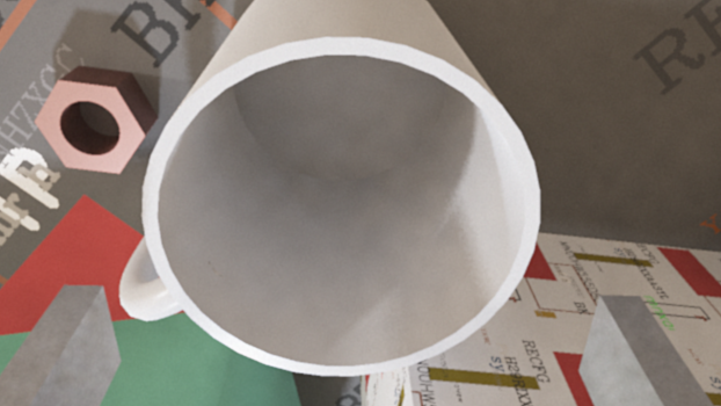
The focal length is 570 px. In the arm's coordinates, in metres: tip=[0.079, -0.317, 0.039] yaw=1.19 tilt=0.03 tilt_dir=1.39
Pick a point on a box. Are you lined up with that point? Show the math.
Box: pixel (543, 346)
Where the gripper would land: (344, 122)
Gap right in the image ≈ 0.060 m
Gap up in the image ≈ -0.048 m
Image right, in the arm's axes = (cos(yaw), sin(yaw)) = (cos(1.19), sin(1.19)) = (0.372, 0.928)
Image up, in the arm's axes = (-sin(yaw), cos(yaw)) = (-0.928, 0.372)
Move = gap right * image right + gap up * image up = 0.060 * (0.372, 0.928) + (-0.048) * (-0.928, 0.372) = (0.067, 0.038) m
Goal = tip + move = (0.079, -0.317) + (0.067, 0.038) = (0.146, -0.279) m
Distance to move = sqrt(0.067^2 + 0.038^2) = 0.077 m
Lined up (within 0.02 m)? 0.077 >= 0.02, so no
